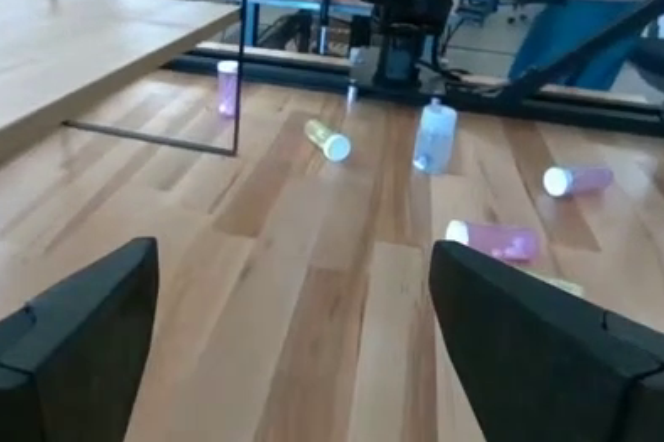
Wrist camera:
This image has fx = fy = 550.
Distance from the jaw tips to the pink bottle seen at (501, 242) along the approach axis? 268 mm along the approach axis.
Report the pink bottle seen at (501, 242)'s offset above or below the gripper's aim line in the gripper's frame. You'd move 133 mm down.
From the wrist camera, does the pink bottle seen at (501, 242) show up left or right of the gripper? Confirmed: right.
